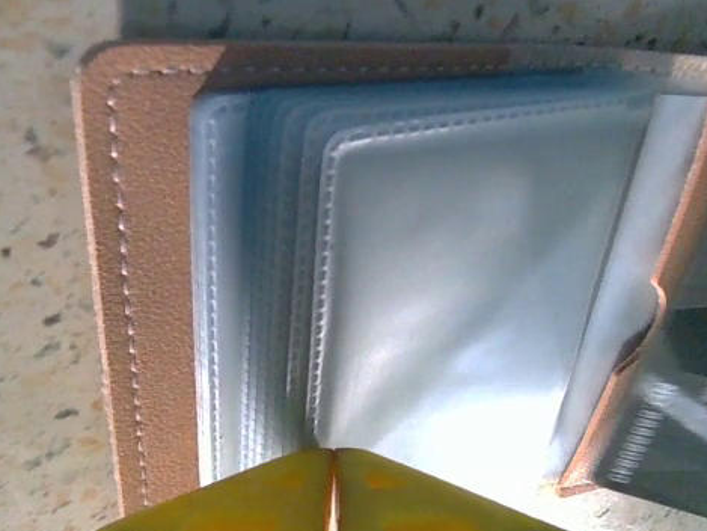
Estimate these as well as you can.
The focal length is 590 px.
**Question:** Estimate how far the spot at pixel (335, 205) lies from the spot at pixel (671, 300) in the physical scene.
Options: 0.018 m | 0.039 m | 0.174 m | 0.082 m
**Answer:** 0.082 m

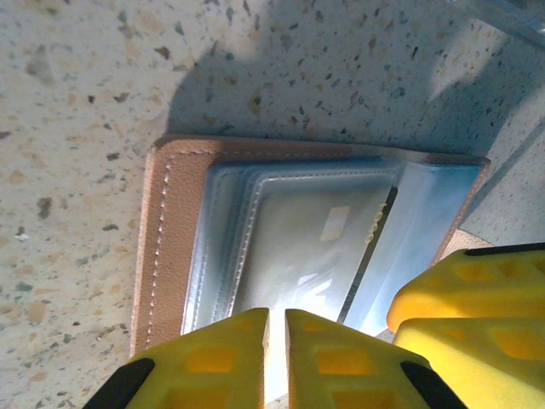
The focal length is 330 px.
**Question:** Estimate how far the spot at pixel (299, 176) lies from the spot at pixel (230, 137) in the physical scene. Measure in metres.
**Answer:** 0.020 m

